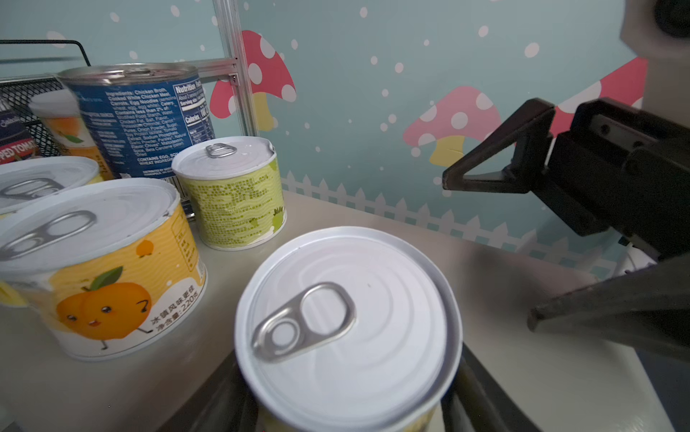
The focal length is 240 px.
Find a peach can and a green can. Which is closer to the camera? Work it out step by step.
Peach can: at (118, 282), depth ≈ 11.2 cm
Green can: at (226, 170), depth ≈ 17.2 cm
Comparison: 11.2 < 17.2
Answer: peach can
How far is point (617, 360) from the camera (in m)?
0.130
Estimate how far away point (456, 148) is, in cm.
53.0
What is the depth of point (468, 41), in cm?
43.7
